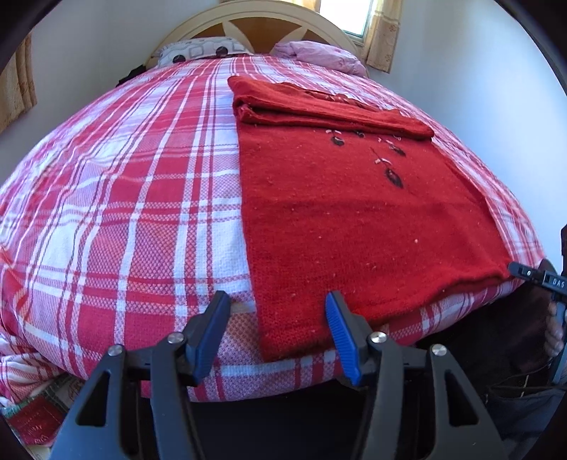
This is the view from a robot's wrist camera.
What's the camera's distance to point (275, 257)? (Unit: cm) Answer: 13.0 cm.
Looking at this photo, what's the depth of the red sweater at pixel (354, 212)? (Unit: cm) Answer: 16.4 cm.
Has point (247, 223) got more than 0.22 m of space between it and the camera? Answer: No.
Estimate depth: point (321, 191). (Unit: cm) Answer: 17.4 cm.
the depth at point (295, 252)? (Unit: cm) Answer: 13.3 cm.
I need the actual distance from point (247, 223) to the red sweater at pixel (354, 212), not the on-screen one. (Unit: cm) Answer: 8.5 cm.
